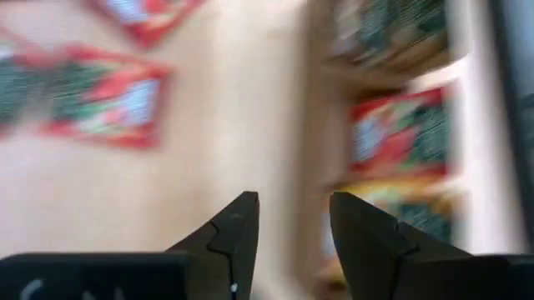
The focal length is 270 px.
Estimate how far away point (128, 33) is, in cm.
19.6
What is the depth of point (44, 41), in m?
0.184
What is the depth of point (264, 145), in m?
0.216
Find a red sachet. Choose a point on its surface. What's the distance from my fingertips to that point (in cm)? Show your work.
Where the fingertips would meet: pixel (294, 196), depth ≈ 10.9 cm
Red sachet: pixel (106, 87), depth ≈ 18.6 cm
Ahead = object depth - fingertip depth = 18.6 - 10.9 = 7.7 cm
Right of the fingertips ≈ -12.3 cm
Down from the fingertips ≈ -6.3 cm
Straight-line distance = sqrt(ahead^2 + right^2 + down^2) = sqrt(7.7^2 + (-12.3)^2 + (-6.3)^2) = 15.8 cm
